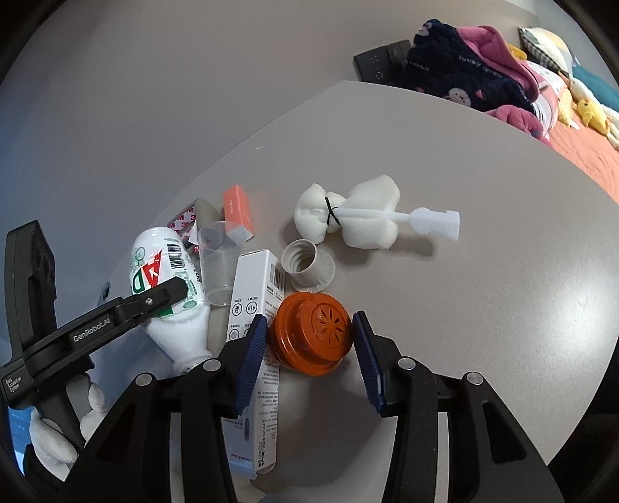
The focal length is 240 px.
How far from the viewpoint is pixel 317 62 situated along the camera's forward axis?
0.297m

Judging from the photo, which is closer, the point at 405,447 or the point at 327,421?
the point at 405,447

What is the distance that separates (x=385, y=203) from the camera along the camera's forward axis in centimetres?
13.8

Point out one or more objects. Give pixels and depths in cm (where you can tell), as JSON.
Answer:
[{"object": "white carton", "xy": [257, 309]}, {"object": "orange cap", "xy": [313, 336], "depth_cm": 10.4}]

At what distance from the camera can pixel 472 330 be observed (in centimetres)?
10.7

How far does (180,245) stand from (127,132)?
8.55 inches

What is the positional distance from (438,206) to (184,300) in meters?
0.202

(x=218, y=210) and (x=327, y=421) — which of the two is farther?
(x=218, y=210)

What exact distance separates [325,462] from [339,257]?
5.34 inches

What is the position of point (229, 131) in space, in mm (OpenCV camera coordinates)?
(-125, -199, 314)

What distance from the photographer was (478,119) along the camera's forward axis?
0.177 m

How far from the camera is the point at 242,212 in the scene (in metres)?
0.209

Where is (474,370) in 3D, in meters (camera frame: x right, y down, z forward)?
(0.089, 0.060, 0.096)

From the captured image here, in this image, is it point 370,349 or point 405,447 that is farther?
point 370,349

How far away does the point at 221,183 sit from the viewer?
0.938 ft

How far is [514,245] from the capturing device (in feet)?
0.378

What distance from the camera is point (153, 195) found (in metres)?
0.306

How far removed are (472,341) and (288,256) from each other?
12.4cm
